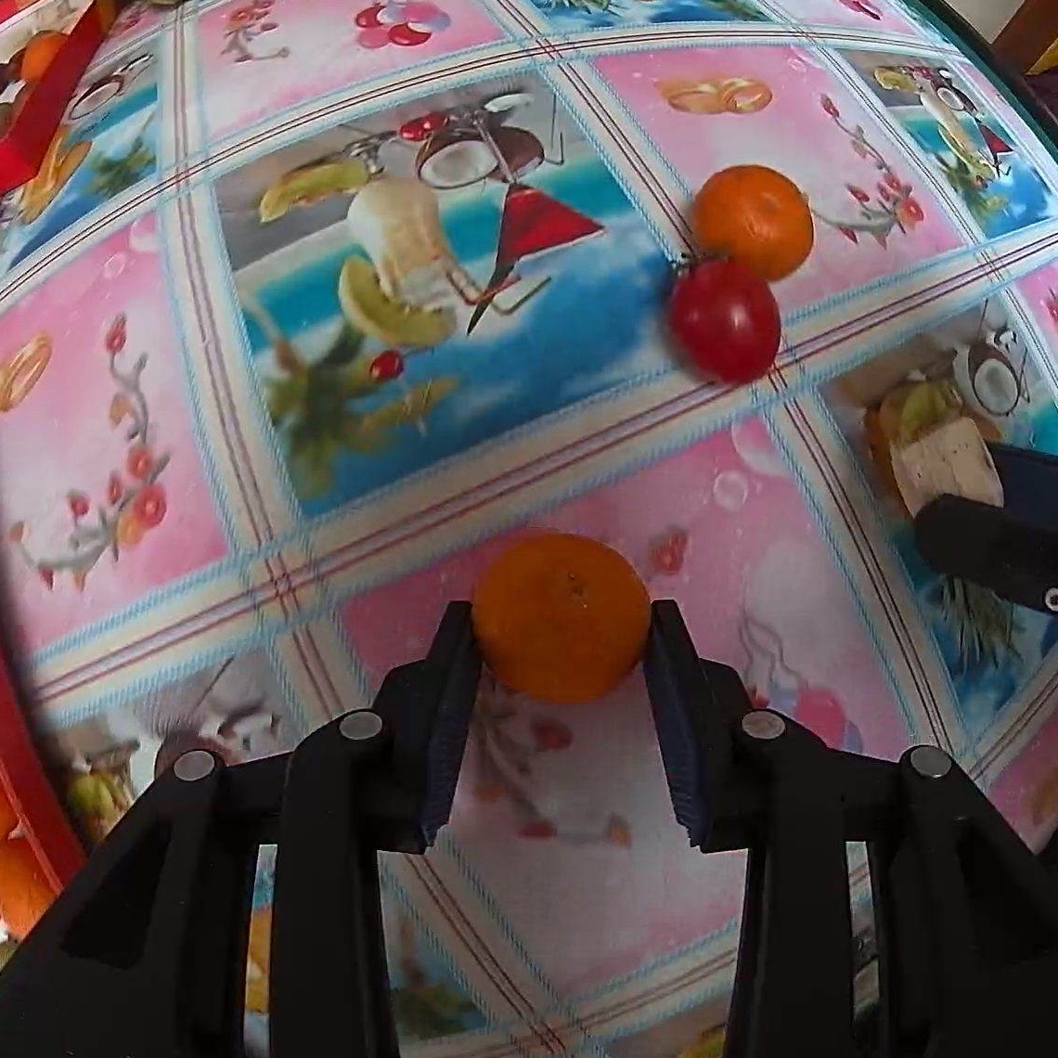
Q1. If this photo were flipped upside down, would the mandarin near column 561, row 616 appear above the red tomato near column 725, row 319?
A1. yes

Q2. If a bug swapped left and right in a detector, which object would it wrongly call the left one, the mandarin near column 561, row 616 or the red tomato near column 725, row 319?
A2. the red tomato

